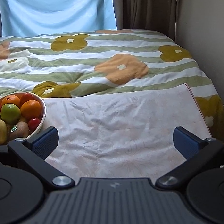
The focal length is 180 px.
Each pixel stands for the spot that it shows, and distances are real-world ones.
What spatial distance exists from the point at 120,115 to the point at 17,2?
5.181 ft

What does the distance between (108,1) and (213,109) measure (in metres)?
1.337

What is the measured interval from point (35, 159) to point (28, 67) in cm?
106.3

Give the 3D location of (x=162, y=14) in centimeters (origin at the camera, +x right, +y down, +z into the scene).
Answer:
(45.7, -84.9, 139.1)

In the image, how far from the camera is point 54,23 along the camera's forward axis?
1.487 meters

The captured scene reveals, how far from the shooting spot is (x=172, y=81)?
85.1 cm

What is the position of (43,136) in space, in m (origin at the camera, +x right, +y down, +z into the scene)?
(-0.043, 0.017, 0.109)

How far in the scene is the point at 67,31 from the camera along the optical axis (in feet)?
5.092

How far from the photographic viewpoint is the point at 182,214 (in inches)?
1.76

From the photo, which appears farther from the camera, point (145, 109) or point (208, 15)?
point (208, 15)

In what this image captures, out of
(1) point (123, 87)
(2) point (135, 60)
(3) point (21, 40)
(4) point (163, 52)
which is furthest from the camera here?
(3) point (21, 40)

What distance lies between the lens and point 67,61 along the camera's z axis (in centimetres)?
102.0

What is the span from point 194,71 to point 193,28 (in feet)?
1.717

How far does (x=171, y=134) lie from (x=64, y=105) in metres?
0.300

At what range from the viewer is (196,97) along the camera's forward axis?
29.39 inches

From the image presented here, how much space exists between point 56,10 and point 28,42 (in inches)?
19.79

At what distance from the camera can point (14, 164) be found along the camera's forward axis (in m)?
0.082

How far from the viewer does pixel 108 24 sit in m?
1.592

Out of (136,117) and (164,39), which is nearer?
(136,117)

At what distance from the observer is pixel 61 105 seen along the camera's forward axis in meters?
0.497

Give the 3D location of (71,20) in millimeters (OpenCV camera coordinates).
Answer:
(-379, -837, 1497)

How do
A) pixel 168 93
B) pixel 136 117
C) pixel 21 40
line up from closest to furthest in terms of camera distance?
pixel 136 117, pixel 168 93, pixel 21 40
